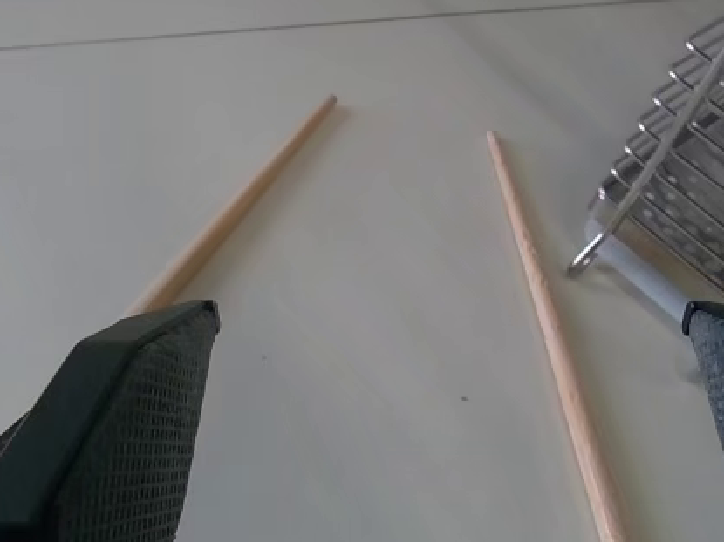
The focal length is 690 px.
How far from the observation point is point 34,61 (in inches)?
10.55

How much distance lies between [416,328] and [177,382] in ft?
0.45

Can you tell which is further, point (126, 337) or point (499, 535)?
point (499, 535)

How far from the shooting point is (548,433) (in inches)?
7.88

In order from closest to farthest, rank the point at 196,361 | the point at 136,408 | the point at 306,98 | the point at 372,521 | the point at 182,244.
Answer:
1. the point at 136,408
2. the point at 196,361
3. the point at 372,521
4. the point at 182,244
5. the point at 306,98

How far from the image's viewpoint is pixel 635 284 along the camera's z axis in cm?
24.3

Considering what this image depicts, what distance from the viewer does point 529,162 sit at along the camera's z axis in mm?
279

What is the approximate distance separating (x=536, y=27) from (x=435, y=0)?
53mm

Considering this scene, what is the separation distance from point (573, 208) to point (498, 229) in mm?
36

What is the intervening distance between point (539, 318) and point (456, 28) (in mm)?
171

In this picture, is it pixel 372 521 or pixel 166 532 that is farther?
pixel 372 521

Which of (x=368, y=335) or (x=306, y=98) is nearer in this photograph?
(x=368, y=335)

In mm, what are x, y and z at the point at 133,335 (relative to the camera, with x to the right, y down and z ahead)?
(-26, 8, 81)

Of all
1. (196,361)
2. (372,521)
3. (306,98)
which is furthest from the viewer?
(306,98)

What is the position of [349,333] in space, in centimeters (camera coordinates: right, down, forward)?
(-0.4, 1.9, 21.1)

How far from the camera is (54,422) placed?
0.216 ft

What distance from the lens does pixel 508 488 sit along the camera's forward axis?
0.19 meters

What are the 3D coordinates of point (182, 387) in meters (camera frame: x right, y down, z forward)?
(-0.023, 0.015, 0.088)

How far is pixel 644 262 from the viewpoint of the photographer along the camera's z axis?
0.24 m

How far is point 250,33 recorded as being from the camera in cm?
30.4

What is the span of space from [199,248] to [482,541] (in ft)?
0.40

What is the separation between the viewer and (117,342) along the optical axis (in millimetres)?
78

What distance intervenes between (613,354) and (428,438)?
7.3cm
